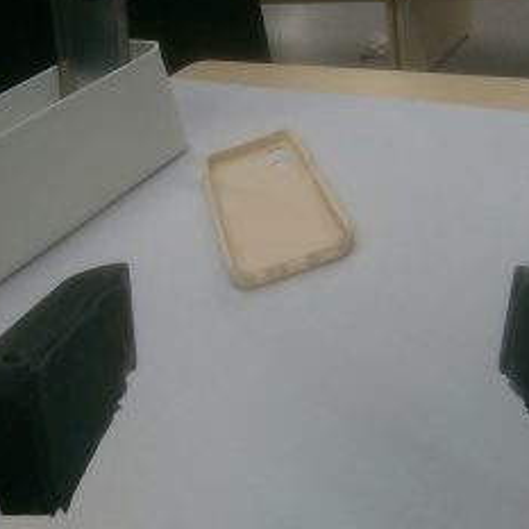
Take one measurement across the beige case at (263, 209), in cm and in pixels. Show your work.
Actual size ≈ 8.4 cm
Opposite edges: (216, 226), (326, 189)
Size in the image = sqrt((326 - 216)^2 + (226 - 189)^2) = 116 px
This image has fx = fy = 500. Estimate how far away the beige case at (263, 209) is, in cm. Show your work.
Depth = focal length * actual size / size in the image = 500 * 8.4 / 116 = 36.2 cm
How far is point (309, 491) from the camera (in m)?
0.205
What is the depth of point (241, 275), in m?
0.303
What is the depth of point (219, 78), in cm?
64.0
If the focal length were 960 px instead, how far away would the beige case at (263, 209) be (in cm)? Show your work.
Depth = focal length * actual size / size in the image = 960 * 8.4 / 116 = 69.5 cm
